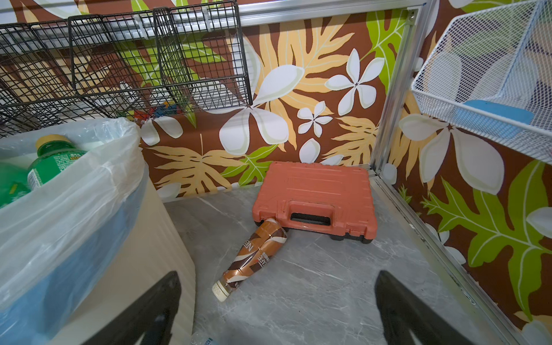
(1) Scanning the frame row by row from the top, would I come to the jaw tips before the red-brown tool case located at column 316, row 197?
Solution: no
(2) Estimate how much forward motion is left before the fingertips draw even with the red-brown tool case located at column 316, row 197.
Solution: about 31.1 centimeters
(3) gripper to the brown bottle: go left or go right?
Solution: left
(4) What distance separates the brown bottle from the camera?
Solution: about 36.3 centimeters
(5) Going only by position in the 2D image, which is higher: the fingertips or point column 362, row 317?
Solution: the fingertips
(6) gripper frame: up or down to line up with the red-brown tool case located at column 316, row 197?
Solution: down
